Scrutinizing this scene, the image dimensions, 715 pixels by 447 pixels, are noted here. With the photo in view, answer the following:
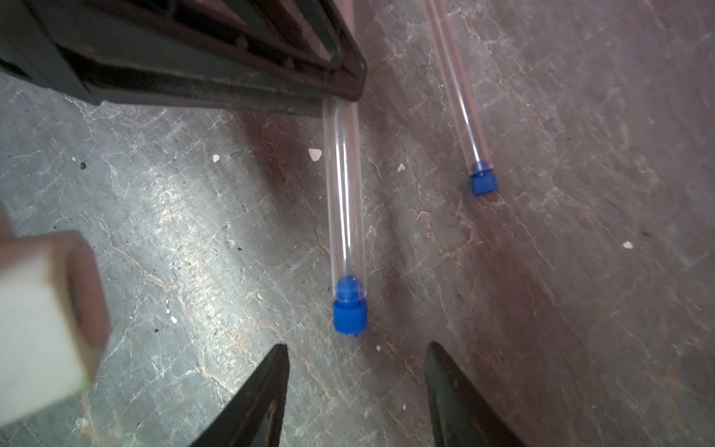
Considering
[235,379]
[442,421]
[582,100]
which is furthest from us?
[582,100]

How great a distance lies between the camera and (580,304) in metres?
0.183

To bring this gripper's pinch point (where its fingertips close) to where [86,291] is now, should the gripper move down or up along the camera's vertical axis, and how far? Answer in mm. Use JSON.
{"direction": "up", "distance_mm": 35}

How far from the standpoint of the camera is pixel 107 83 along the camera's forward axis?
74 millimetres

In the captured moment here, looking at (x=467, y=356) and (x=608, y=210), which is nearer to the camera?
(x=467, y=356)

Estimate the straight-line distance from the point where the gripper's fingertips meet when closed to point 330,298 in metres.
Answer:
0.071

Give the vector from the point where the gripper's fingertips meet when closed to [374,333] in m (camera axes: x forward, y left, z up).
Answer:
(0.070, -0.013, -0.018)

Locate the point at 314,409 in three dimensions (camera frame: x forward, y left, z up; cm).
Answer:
(15.6, 2.5, -10.9)

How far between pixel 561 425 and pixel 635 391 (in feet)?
0.208

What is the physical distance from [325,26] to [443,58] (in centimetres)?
13.7

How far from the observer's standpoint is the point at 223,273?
15.8 cm

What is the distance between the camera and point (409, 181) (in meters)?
0.178

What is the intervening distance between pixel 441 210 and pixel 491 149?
2.35 inches

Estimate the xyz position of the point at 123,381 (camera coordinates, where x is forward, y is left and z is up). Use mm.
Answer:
(147, 135, -88)

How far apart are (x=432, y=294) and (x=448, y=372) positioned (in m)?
0.097

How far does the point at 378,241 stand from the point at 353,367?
0.253 feet

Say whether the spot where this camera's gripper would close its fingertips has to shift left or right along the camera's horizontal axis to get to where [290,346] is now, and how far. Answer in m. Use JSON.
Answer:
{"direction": "left", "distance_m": 0.041}

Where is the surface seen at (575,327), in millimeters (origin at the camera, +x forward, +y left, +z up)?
(181, -160, -72)

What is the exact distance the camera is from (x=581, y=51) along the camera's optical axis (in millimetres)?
204

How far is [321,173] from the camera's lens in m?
0.171

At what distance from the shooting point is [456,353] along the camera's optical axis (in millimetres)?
170

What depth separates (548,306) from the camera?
18.0 cm

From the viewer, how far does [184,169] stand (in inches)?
6.37

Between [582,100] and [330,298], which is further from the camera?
[582,100]

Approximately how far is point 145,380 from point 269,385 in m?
0.128

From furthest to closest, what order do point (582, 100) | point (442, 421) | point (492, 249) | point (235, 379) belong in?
point (582, 100)
point (492, 249)
point (235, 379)
point (442, 421)
